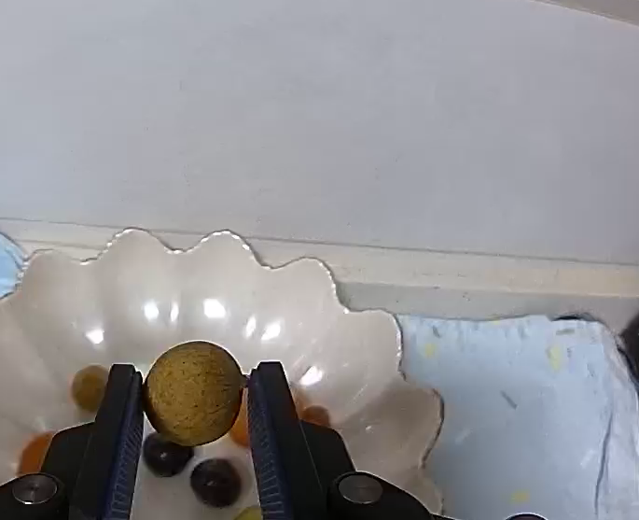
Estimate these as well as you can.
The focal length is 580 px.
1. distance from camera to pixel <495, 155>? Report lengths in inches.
14 in
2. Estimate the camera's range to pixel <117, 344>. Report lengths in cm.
35 cm
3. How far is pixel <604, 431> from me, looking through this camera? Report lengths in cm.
35 cm
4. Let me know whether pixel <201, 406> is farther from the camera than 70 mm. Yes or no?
yes
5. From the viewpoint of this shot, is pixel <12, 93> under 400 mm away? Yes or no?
yes
